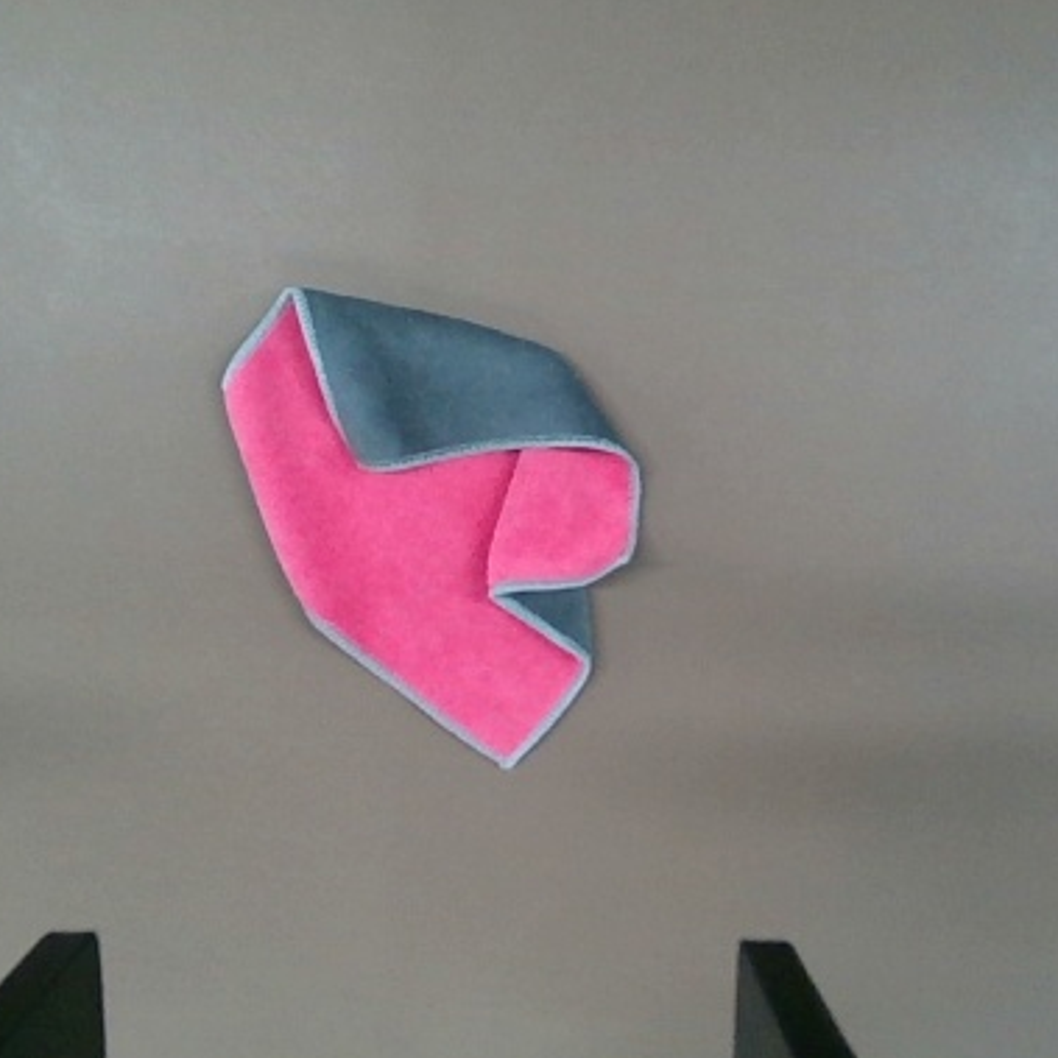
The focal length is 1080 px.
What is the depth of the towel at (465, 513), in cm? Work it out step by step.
Physical size ≈ 21.9 cm
Endpoints: (244, 347), (590, 607)
Apparent size = sqrt((590 - 244)^2 + (607 - 347)^2) = 433 px
Distance from the camera = focal length * physical size / apparent size = 1080 * 21.9 / 433 = 54.6 cm
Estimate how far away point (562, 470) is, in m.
0.540
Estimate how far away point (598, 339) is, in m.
0.541
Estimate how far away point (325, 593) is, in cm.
56.1
